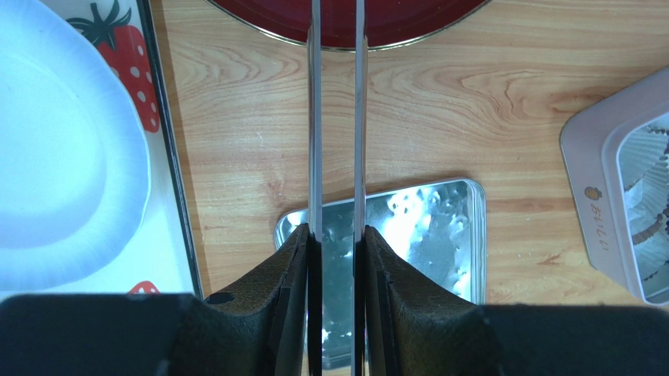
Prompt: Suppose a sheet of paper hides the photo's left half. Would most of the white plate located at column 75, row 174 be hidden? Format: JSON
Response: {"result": "yes"}

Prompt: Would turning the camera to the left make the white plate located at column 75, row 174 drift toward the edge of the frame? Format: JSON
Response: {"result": "no"}

